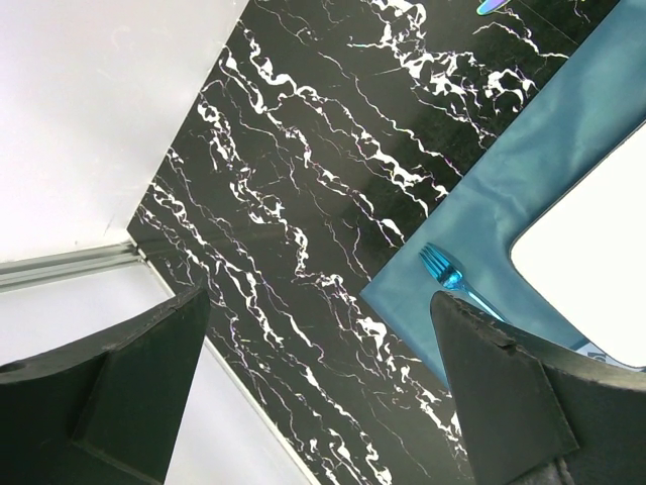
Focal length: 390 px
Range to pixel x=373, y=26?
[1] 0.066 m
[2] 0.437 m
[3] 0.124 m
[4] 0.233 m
[2] 0.437 m
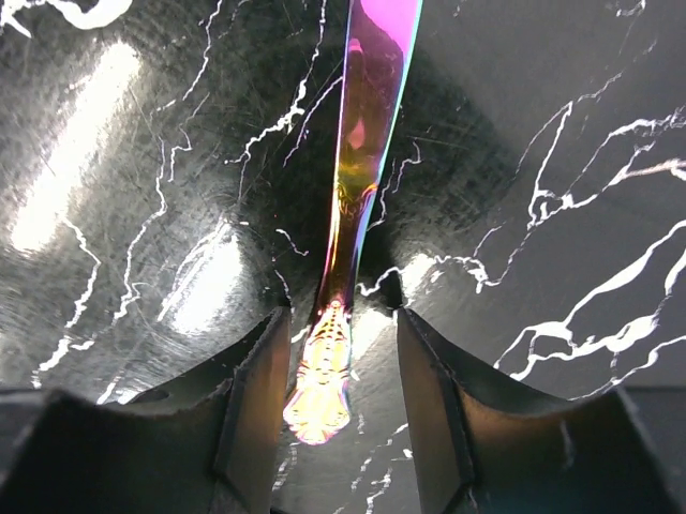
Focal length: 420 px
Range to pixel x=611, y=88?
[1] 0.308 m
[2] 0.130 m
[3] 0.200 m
[2] 0.130 m
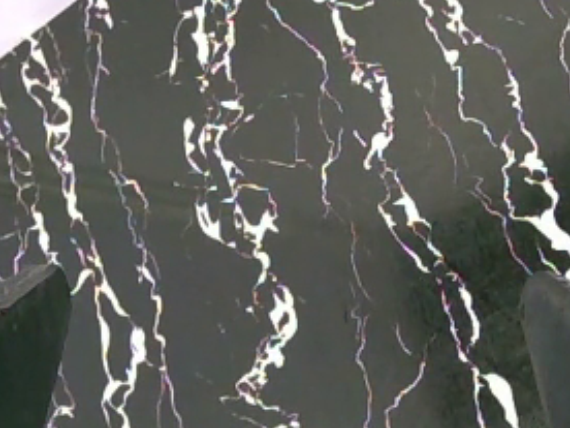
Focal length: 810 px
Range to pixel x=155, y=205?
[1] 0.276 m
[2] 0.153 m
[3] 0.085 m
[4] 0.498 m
[4] 0.498 m
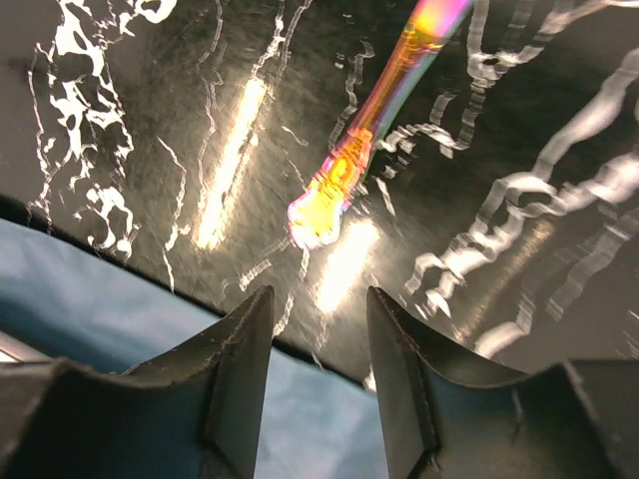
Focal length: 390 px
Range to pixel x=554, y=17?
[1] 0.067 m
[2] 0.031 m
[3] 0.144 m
[3] 0.144 m
